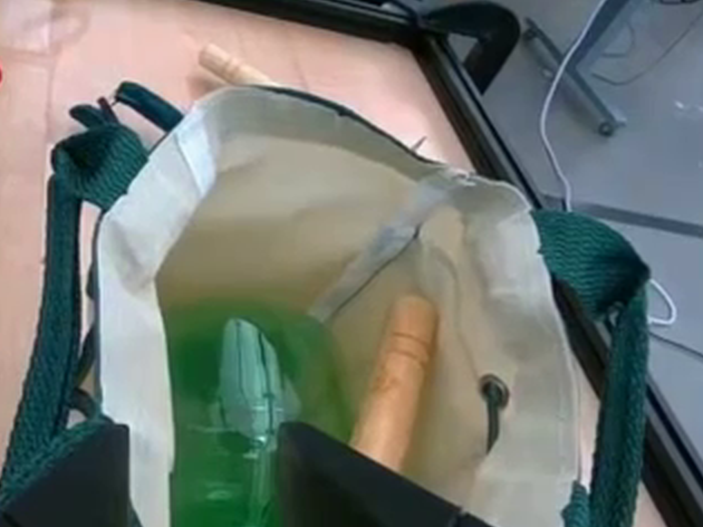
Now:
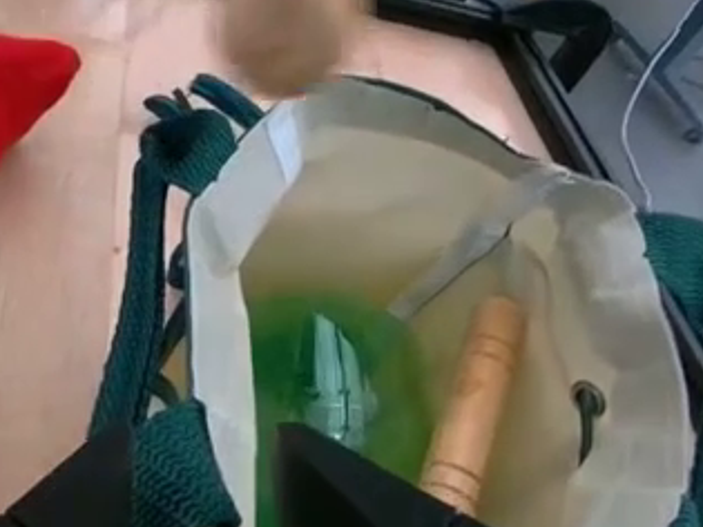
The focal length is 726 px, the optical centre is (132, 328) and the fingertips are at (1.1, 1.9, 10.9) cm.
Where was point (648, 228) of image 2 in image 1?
[542, 226]
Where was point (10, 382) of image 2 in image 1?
out of view
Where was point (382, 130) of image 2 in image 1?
[292, 137]
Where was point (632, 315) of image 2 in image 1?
[528, 310]
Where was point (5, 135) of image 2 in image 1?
out of view
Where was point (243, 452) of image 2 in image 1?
[156, 464]
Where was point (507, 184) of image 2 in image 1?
[413, 186]
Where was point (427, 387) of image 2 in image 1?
[346, 387]
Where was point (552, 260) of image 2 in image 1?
[459, 258]
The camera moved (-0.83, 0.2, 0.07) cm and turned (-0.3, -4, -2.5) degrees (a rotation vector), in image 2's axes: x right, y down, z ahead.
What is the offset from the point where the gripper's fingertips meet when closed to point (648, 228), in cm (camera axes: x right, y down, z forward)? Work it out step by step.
Same point in image 1: (542, 226)
Lens distortion: small
Corrected for the turn = (542, 226) rotated by (0.3, 4, 2.5) degrees = (616, 237)
Parallax in x = 616 - 648 = -32 px
Pixels from centre = 616 - 132 = 484 px
Depth = (focal length · move right - pixels from centre · move ahead) / parallax = (726 · (-0.83) - 484 · 0.07) / (-32) = (-602.58 - 33.88) / (-32) = -636.46 / (-32) = 19.9 cm
Right of the camera ≈ 14.3 cm
Down from the camera ≈ -2.8 cm
Offset = (right, down, depth) - fingertips = (14.3, -2.8, 19.9) - (1.1, 1.9, 10.9) = (13.2, -4.7, 9.0) cm
If I closed now, would that point be between the fingertips? no
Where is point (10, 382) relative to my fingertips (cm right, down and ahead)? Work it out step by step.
Same point in image 1: out of view, so can't triangulate
Depth ≈ 29.2 cm
Right of the camera = (x - centre x) · depth / focal length = (10 - 132) · 29.2 / 726 = -4.9 cm
Down from the camera = (y - centre y) · depth / focal length = (382 - 328) · 29.2 / 726 = 2.2 cm
Offset = (right, down, depth) - fingertips = (-4.9, 2.2, 29.2) - (1.1, 1.9, 10.9) = (-6.0, 0.3, 18.3) cm
If I closed now, would that point be between the fingertips? no
